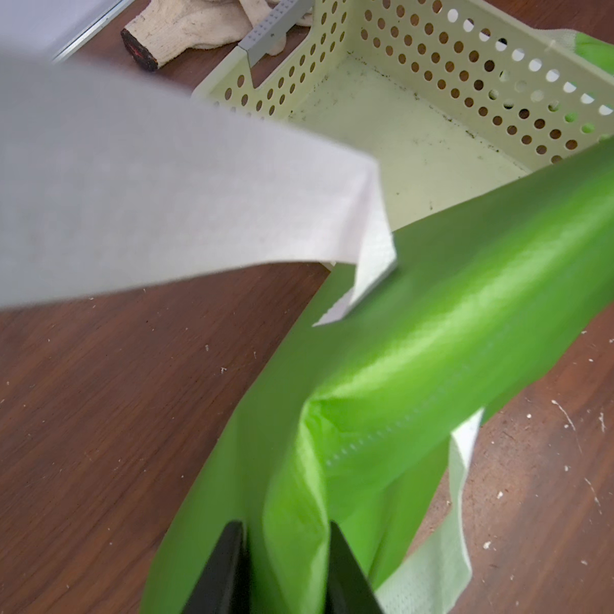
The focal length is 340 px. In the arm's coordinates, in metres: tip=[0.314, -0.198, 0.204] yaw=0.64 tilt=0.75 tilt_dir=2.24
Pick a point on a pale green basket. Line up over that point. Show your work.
Pale green basket: at (483, 82)
Where the gripper would land: (274, 527)
Offset right in the picture ~ 0.177 m
Offset up in the picture ~ 0.295 m
Picture right, in the arm's axes = (cos(yaw), sin(yaw)) = (cos(0.64), sin(0.64)) = (0.802, 0.597)
Picture up, in the arm's axes = (-sin(yaw), cos(yaw)) = (-0.597, 0.802)
Move = offset right * picture right + offset up * picture up = 0.177 * (0.802, 0.597) + 0.295 * (-0.597, 0.802) = (-0.034, 0.342) m
Goal = tip + move = (0.314, -0.198) + (-0.034, 0.342) = (0.280, 0.144) m
Distance to move = sqrt((-0.034)**2 + 0.342**2) = 0.344 m
Lined up already (within 0.02 m)? 0.344 >= 0.02, so no
